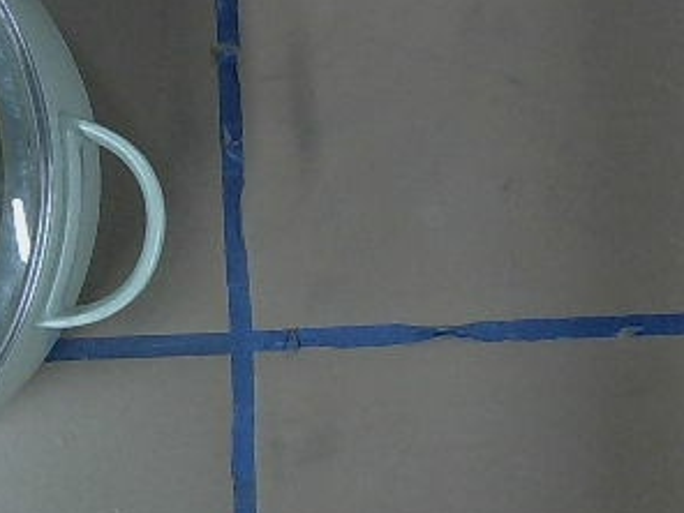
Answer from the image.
### From the camera, how far is point 382,172, in cm? Just the number.
48.6

### How far into the scene is point 424,38, counting from the camera, in cm? Just the number.
48.4

### i need the depth for point 243,167
Measure in cm. Just the number.
47.8

### What's the distance to point 192,19 from the camera position, in cm? Just the number.
47.2

### How far apart, point to point, are point 243,167 and point 236,456, in cm? Just the number.
13.1

### What's the z-distance of point 308,276 from the camera, in cm? Just the number.
48.5

